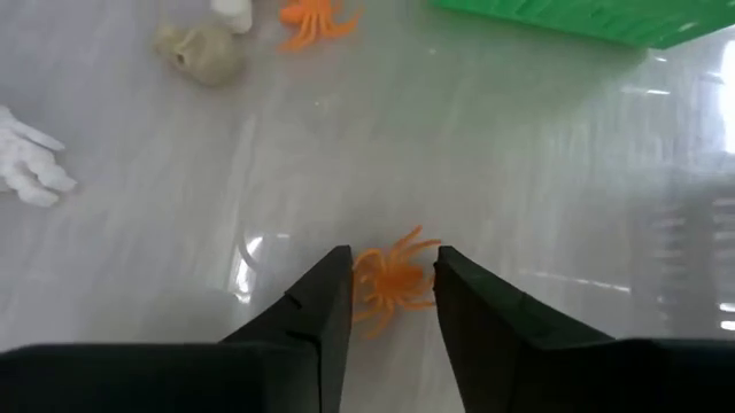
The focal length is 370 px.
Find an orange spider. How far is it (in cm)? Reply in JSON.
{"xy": [396, 277], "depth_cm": 11.2}
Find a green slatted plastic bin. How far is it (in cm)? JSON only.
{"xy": [644, 23], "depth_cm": 11.5}
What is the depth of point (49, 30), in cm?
11.2
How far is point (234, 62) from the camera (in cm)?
11.4
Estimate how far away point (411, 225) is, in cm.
11.5
